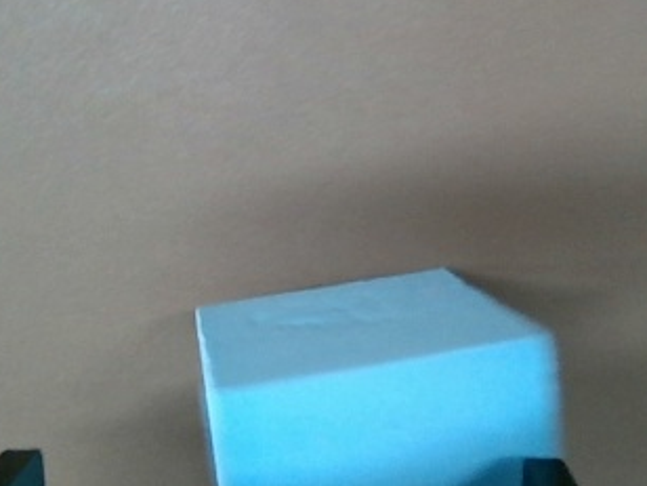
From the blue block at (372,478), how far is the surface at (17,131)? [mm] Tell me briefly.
122mm
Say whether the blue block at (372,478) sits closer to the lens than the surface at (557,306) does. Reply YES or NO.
YES
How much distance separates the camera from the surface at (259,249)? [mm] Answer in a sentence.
The depth is 203mm.
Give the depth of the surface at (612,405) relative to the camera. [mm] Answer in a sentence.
The depth is 205mm.
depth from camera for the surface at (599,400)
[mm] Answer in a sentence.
The surface at (599,400) sits about 205mm away.
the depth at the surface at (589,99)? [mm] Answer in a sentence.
The surface at (589,99) sits about 191mm away.
